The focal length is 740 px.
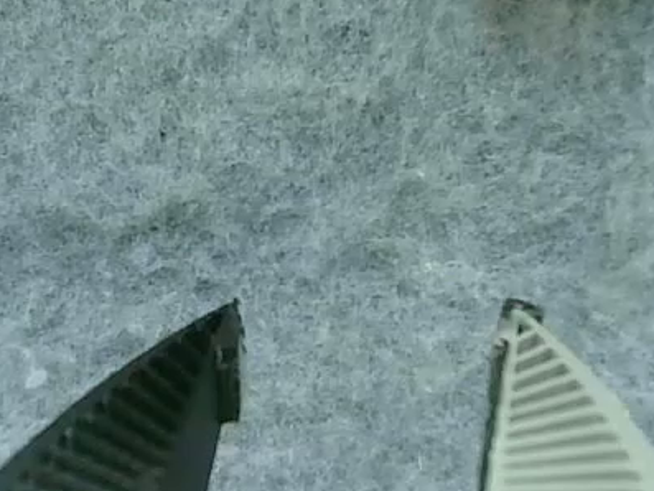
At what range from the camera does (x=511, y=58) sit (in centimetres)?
15.0

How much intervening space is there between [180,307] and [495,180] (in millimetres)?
73

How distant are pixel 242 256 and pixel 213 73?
4.0cm

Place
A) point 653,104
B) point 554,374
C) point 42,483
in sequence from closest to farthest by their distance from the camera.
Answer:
point 42,483
point 554,374
point 653,104

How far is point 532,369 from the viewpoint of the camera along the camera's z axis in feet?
0.370

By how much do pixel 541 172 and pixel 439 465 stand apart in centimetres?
6.6

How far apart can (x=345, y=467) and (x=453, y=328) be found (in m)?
0.040

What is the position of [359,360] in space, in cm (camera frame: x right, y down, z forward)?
(0.7, 2.5, 16.3)

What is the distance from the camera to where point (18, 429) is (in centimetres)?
17.2

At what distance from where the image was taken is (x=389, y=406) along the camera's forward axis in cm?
16.4

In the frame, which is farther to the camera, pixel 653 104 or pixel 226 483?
pixel 226 483

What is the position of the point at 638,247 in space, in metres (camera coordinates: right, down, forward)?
(0.061, 0.000, 0.154)

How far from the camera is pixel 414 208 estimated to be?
0.513ft

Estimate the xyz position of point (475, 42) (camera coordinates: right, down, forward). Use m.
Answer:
(0.029, -0.041, 0.150)

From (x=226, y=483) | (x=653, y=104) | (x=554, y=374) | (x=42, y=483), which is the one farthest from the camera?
(x=226, y=483)

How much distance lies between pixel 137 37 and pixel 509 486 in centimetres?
11.5

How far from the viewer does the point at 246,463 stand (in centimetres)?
16.9

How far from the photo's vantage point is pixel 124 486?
0.088m

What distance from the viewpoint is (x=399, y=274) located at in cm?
15.9

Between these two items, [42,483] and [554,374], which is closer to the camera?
[42,483]

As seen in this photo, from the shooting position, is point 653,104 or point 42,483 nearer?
point 42,483

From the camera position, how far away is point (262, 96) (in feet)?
0.509

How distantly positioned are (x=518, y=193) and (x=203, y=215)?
6.6cm
